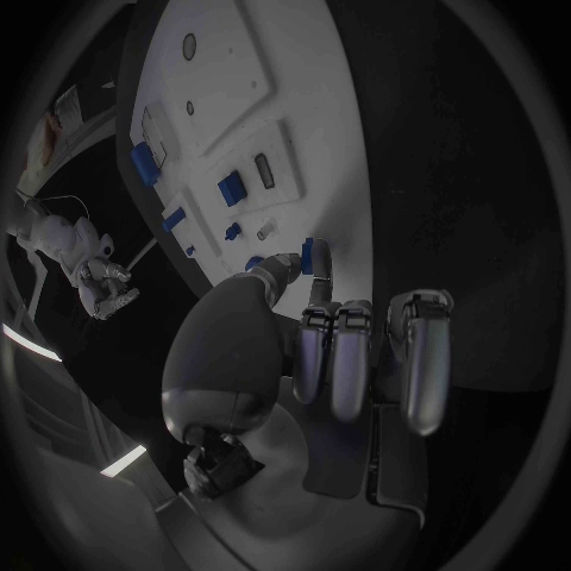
- depth to the spot at x=168, y=265 (mm): 1277
- the spot at x=251, y=258 vs the spot at x=311, y=234 depth delta (mm): 67
- larger camera distance the spot at x=295, y=151 or the spot at x=168, y=280: spot at x=168, y=280
- the spot at x=259, y=148 camera distance (mm): 107
- camera-to-spot at x=324, y=139 distance (mm): 90
